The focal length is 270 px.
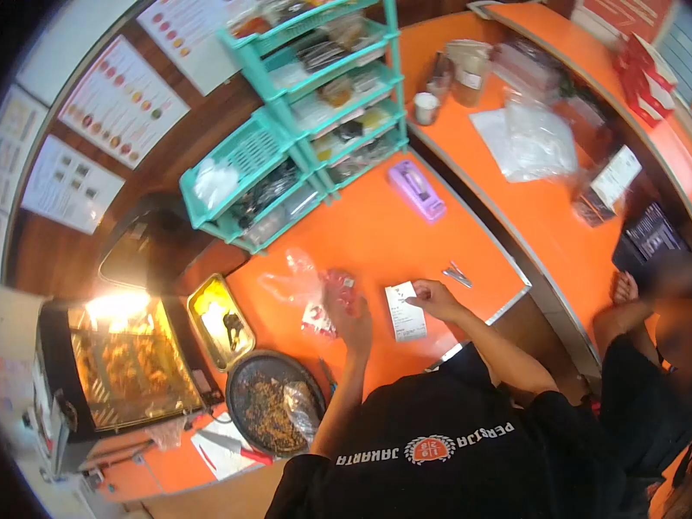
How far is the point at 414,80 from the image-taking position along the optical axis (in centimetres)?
70.1

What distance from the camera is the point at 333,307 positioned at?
0.55 m

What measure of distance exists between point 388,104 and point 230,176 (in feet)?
1.68

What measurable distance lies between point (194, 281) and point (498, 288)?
1.10 metres

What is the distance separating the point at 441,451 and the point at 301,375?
1.723 ft

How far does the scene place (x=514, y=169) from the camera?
63.5 centimetres

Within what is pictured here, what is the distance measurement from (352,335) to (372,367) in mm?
179

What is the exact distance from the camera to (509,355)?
1.338ft

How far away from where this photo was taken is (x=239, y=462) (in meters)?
0.69

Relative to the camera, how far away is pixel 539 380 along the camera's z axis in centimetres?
34.9

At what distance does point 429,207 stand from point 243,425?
34.64 inches

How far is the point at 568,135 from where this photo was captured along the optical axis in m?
0.57

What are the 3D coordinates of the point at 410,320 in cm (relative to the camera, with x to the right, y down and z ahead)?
(15.4, 14.8, 62.0)

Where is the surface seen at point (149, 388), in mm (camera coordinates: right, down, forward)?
(-579, 356, 540)

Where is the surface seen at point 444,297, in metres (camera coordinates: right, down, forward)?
(0.218, 0.085, 0.563)

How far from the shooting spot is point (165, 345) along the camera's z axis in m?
0.71

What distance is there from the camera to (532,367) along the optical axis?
0.37 metres

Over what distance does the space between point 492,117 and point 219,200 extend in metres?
0.85
